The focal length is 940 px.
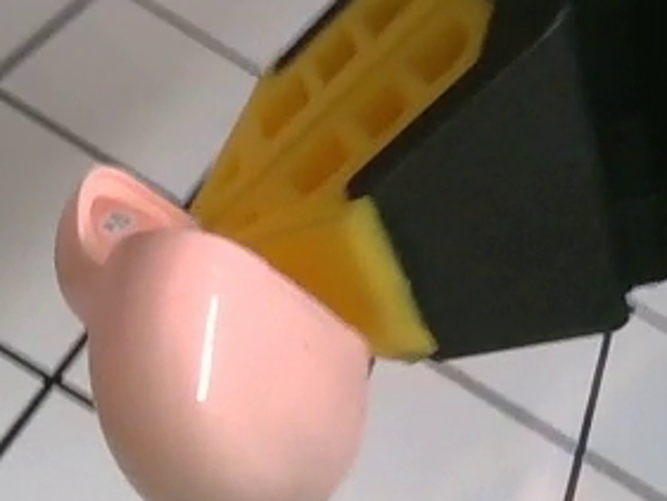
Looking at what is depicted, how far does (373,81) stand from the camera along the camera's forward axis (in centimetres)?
14.4

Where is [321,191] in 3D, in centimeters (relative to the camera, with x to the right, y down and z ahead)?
(-0.2, -0.9, 13.7)

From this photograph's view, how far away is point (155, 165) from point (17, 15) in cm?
9.9

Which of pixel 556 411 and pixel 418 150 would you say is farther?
pixel 556 411

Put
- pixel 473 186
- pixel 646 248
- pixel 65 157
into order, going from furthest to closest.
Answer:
pixel 65 157 > pixel 646 248 > pixel 473 186

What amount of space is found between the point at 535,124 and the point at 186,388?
59mm

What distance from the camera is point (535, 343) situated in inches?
5.97

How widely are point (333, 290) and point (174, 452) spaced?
1.50 inches

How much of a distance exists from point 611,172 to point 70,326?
0.250 metres

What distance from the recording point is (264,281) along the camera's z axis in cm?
12.2

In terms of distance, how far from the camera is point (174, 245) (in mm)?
115

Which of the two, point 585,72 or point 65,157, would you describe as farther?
point 65,157

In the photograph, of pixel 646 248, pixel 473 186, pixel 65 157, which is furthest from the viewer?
pixel 65 157

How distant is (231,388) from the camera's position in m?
0.114

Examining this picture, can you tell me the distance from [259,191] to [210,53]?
1.078 feet

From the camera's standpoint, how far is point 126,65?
43.5cm

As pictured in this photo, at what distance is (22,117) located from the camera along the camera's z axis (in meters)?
0.394

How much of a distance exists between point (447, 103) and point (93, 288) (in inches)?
2.10

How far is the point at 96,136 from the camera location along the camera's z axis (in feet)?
1.324

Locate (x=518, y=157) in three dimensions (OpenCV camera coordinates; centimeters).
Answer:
(2.6, -1.3, 13.1)

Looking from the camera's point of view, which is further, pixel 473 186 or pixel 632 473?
pixel 632 473

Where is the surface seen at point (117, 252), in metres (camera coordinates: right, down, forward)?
(-0.028, 0.000, 0.121)

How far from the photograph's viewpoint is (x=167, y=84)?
17.24 inches
